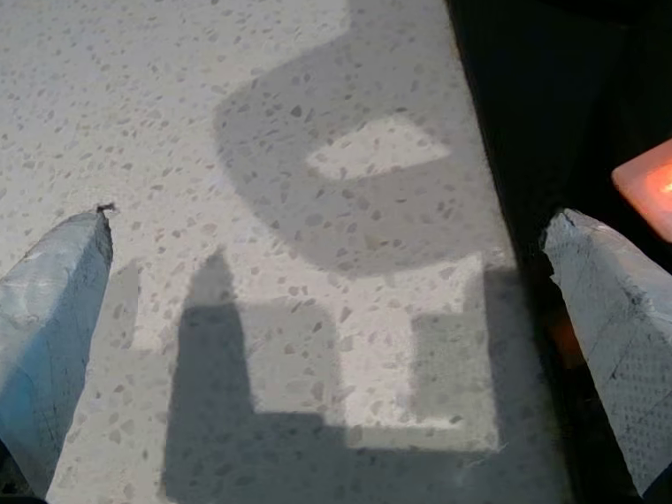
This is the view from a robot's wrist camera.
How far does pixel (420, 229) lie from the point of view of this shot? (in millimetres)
It's 171 mm away.
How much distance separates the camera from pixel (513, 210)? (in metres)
It's roughly 0.167 m from the lens.
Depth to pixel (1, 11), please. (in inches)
About 9.7 in.
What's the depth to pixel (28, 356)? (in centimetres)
8.0 cm, roughly.
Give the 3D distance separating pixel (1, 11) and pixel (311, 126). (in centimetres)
Roughly 16.8 cm.
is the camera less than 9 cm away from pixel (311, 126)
No.
